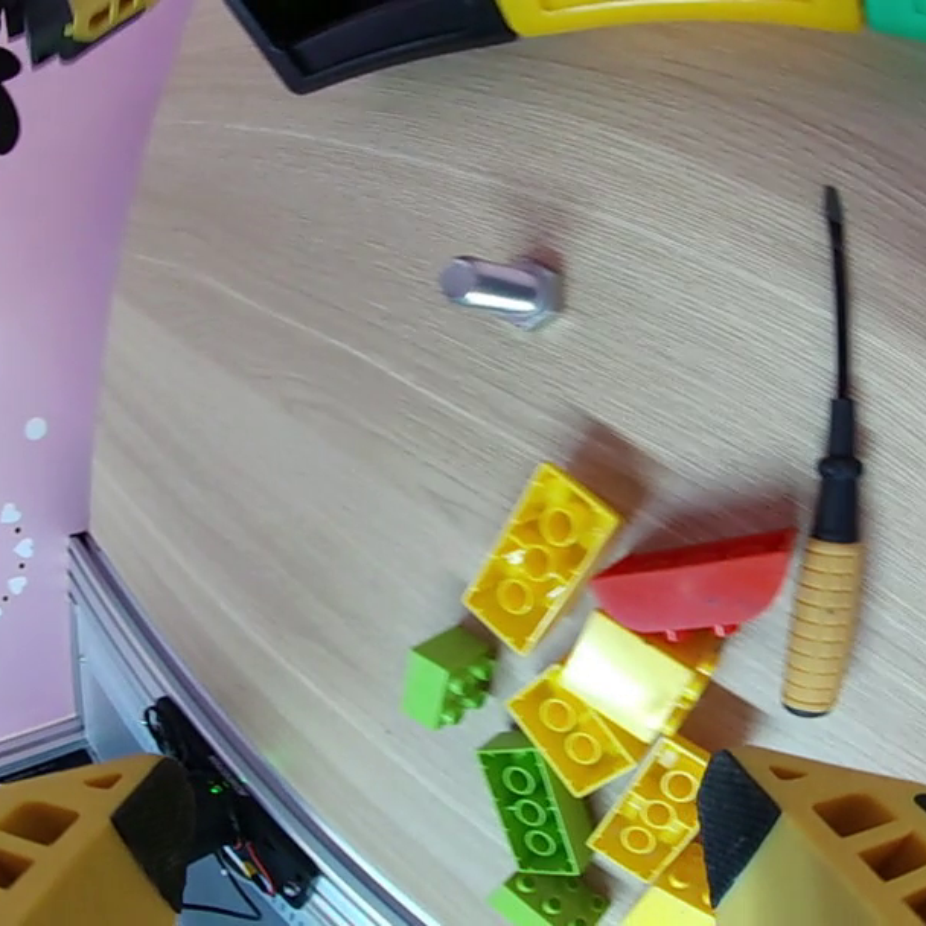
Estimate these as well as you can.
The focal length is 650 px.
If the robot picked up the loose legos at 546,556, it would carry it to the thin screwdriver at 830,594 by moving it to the right in the frame.
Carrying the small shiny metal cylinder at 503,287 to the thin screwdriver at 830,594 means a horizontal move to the right in the frame.
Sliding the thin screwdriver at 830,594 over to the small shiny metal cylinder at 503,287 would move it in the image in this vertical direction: up.
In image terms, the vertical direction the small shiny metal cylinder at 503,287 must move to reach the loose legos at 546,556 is down.
